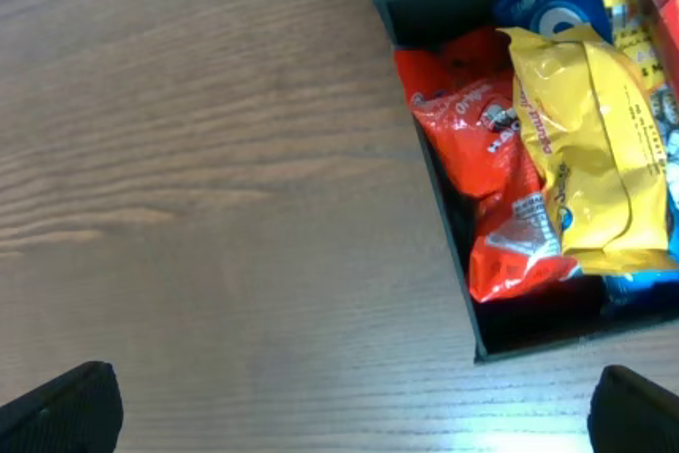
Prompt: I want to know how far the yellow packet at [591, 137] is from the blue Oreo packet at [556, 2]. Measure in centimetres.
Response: about 8.2cm

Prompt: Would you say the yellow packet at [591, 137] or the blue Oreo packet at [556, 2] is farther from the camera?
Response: the blue Oreo packet

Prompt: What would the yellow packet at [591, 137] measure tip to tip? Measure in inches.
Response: about 4.0in

